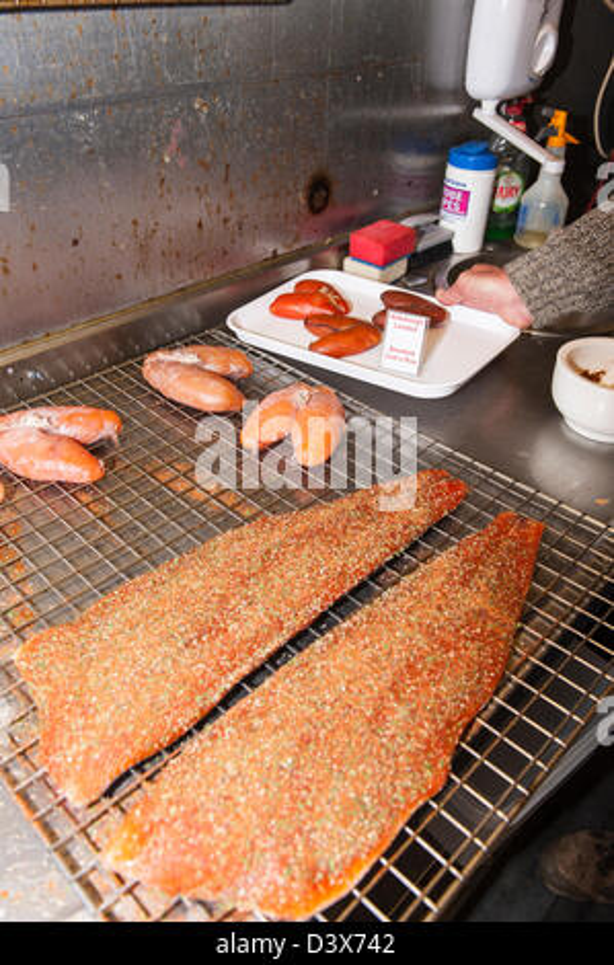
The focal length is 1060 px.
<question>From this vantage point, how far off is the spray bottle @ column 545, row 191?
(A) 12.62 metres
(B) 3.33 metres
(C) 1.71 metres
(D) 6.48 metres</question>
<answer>C</answer>
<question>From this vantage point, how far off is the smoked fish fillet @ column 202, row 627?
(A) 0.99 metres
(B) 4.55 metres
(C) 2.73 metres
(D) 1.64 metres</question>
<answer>A</answer>
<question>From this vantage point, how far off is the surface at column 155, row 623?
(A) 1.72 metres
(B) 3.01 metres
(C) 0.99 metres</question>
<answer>C</answer>
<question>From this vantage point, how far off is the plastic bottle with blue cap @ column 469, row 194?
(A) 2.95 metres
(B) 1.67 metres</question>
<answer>B</answer>
